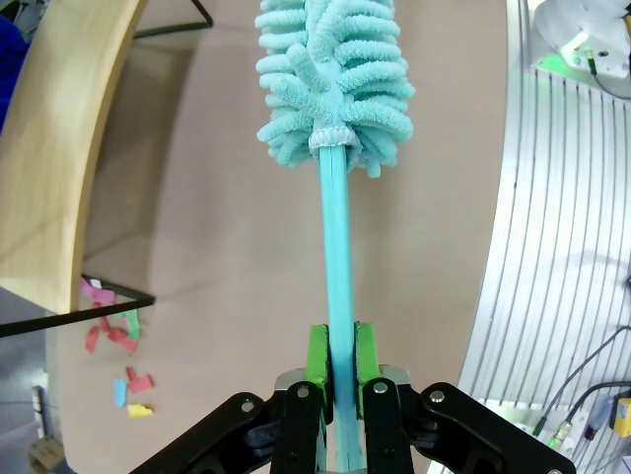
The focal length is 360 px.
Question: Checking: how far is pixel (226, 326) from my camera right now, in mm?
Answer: 427mm

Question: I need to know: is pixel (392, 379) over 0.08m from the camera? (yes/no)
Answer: yes

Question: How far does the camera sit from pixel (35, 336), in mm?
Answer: 1558mm

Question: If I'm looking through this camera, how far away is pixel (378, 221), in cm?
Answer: 40cm

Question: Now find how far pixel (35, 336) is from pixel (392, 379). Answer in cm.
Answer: 227cm

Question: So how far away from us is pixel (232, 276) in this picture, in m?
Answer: 0.43m

